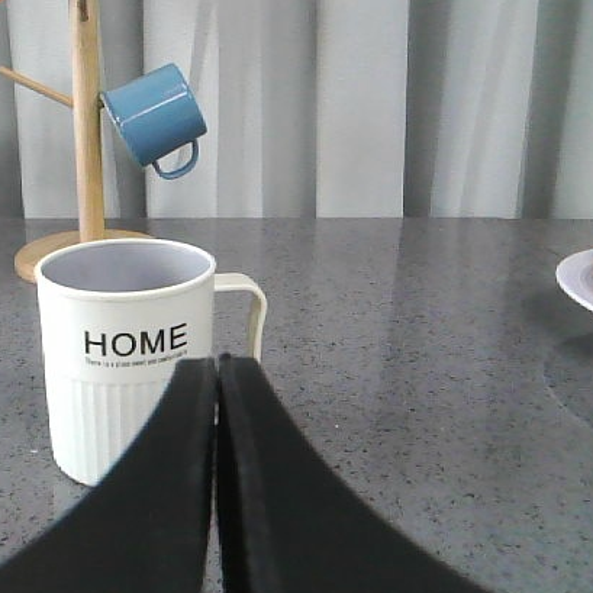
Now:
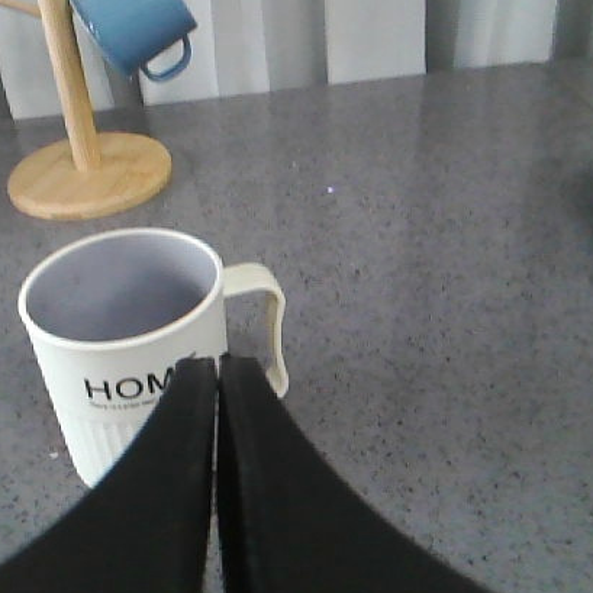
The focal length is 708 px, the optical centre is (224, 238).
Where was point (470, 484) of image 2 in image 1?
[428, 499]
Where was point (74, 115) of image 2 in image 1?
[87, 196]
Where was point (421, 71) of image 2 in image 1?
[399, 215]
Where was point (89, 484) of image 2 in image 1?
[69, 474]
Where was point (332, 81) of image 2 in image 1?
[320, 216]
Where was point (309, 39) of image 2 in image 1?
[302, 178]
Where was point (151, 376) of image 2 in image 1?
[144, 334]
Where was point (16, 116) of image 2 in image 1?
[28, 216]
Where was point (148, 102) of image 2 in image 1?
[151, 215]
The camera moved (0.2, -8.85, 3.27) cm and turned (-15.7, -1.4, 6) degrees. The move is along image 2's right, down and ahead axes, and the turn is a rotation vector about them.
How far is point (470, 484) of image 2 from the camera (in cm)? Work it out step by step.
Match in image 1: (428, 499)
Lens distortion: small
Corrected for the turn = (428, 499) rotated by (15.7, 1.4, -6) degrees = (450, 274)
Disparity in y = 274 - 484 = -210 px
Pixels from centre = 274 - 238 = 36 px
Depth = (focal length · move down - pixels from centre · move ahead) / disparity = (708 · (-8.85) - 36 · 3.27) / (-210) = (-6265.8 - 117.72) / (-210) = -6383.52 / (-210) = 30.4 cm
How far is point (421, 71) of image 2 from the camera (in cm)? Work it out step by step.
Match in image 1: (399, 215)
Lens distortion: small
Corrected for the turn = (399, 215) rotated by (15.7, 1.4, -6) degrees = (413, -7)
Disparity in y = -7 - 71 = -78 px
Pixels from centre = -7 - 238 = -245 px
Depth = (focal length · move down - pixels from centre · move ahead) / disparity = (708 · (-8.85) - (-245) · 3.27) / (-78) = (-6265.8 - (-801.15)) / (-78) = -5464.65 / (-78) = 70.1 cm
